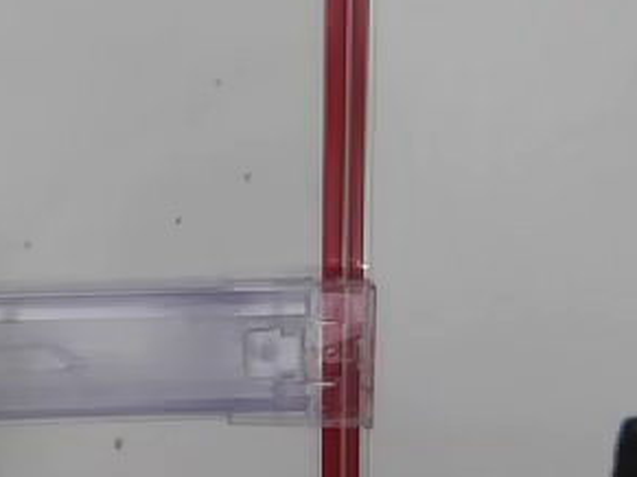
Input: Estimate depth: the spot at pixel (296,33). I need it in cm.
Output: It's roughly 24.8 centimeters from the lens.
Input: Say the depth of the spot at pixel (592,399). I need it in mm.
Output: Somewhere near 283 millimeters.
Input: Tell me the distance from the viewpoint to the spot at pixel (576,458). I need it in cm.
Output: I'd estimate 28.7 centimeters.
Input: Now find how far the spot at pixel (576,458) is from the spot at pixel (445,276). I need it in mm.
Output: Around 62 millimeters, point to point.
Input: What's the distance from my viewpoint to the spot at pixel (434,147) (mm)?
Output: Around 259 millimeters.
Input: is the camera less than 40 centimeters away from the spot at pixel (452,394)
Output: Yes
